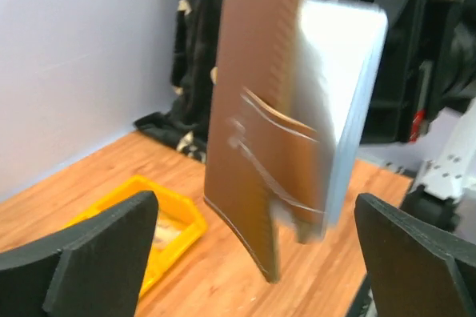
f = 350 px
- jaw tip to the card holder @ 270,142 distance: 37 millimeters
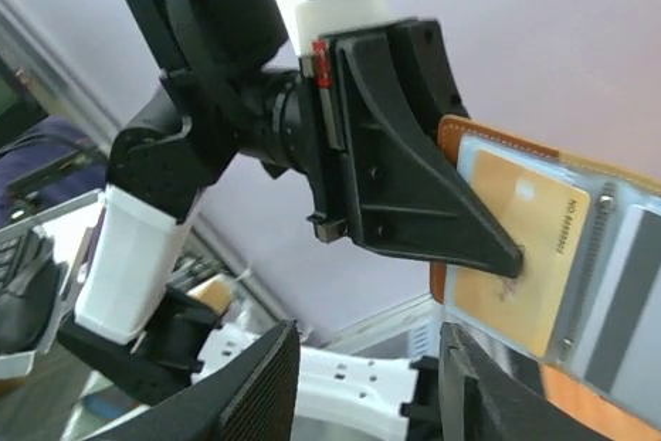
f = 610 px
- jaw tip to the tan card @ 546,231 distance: 124 millimeters
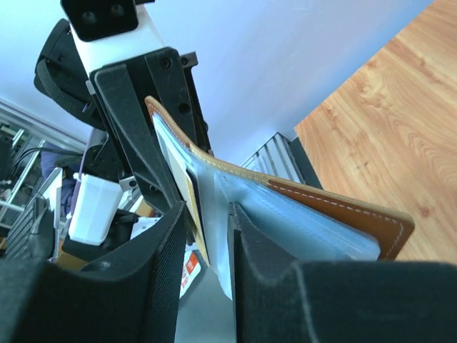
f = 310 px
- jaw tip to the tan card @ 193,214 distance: 18 millimeters
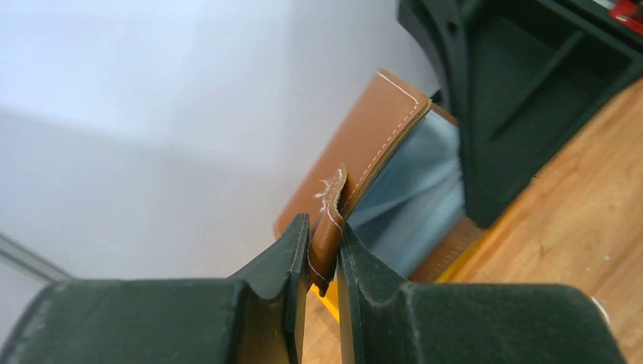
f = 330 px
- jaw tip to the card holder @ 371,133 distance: 47 millimeters
